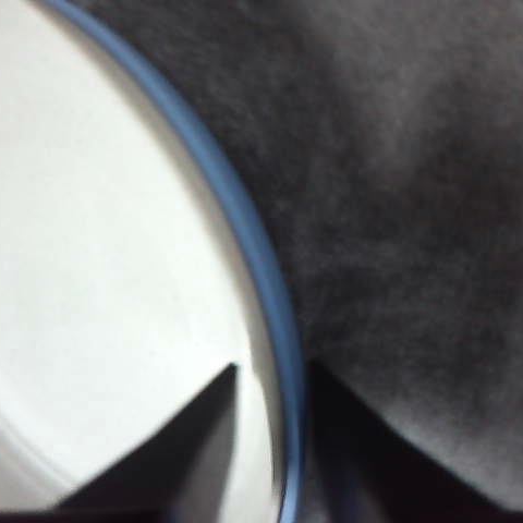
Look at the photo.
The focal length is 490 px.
Which way and how far, on each of its three axes, should the hand travel to reach the blue plate @ (263, 267)?

left: 3 mm / up: 28 mm / forward: 4 mm

From the camera, how far is the white plate @ (57, 274)?

161 mm

Relative to where the hand is now, is the white plate @ (57, 274) left or right?

left

